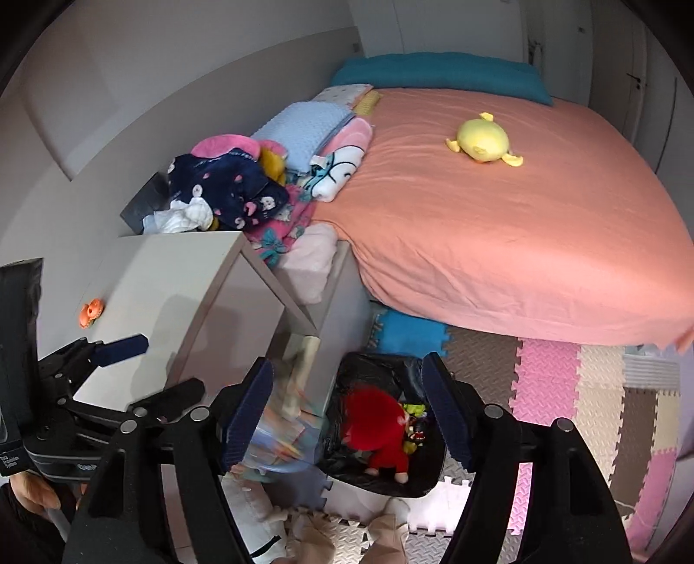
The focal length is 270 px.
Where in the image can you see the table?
[165, 278]

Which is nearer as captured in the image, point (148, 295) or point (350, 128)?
point (148, 295)

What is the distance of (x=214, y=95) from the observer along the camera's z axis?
662mm

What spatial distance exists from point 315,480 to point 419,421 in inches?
16.97

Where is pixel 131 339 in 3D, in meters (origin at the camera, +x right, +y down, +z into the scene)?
(-0.185, 0.041, 0.169)

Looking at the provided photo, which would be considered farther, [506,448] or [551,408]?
[551,408]

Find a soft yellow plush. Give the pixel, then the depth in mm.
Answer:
(482, 139), 657 mm

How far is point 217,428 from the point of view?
6.7cm

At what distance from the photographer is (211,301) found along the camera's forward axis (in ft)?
0.960

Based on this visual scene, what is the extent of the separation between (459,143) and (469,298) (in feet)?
1.737

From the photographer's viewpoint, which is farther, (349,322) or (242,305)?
(349,322)

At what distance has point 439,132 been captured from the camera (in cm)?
86.7

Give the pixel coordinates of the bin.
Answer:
(425, 473)

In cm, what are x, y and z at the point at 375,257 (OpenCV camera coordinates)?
(7.8, -9.6, 72.2)

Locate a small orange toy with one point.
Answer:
(91, 310)

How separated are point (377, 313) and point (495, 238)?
578 millimetres

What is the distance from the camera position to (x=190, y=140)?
2.108 feet

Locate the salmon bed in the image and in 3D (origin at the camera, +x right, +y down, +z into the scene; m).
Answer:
(521,239), at (0.441, -0.134, 0.562)

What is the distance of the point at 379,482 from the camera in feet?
1.861

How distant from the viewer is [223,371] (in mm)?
321

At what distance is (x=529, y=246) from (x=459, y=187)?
26.6 cm

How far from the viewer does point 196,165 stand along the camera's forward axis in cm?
53.7

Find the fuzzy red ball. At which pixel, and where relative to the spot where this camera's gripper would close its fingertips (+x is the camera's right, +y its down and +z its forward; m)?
(369, 417), offset (0.061, 0.318, 0.566)
